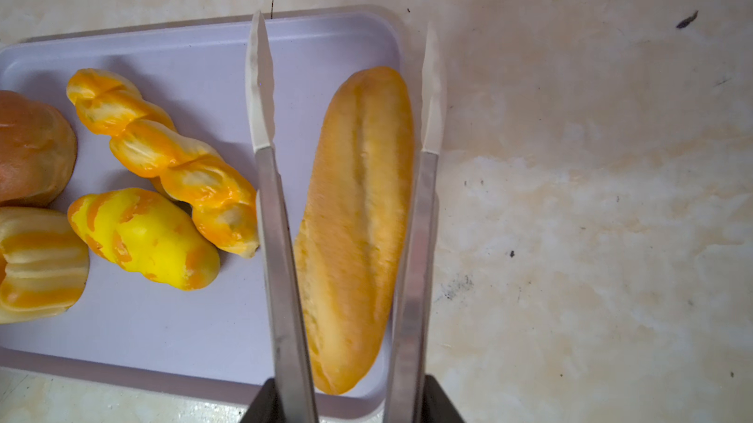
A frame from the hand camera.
1. If the baguette and the yellow loaf traded places in a tray, with the baguette moving to where the yellow loaf is, which way in the image would the baguette move, left or right?
1) left
2) right
1)
2. If the photo is revealed on screen with an upward wipe, which of the baguette or the round brown bun shows up first?
1) the round brown bun
2) the baguette
2)
3. After img = np.flipud(img), which side of the round brown bun is the baguette on, right or left?
1) left
2) right
2)
4. If the yellow loaf's image x-coordinate (increasing rightward) were mistakenly reported using the round brown bun's, would the value be too small or too large?
1) too large
2) too small
2)
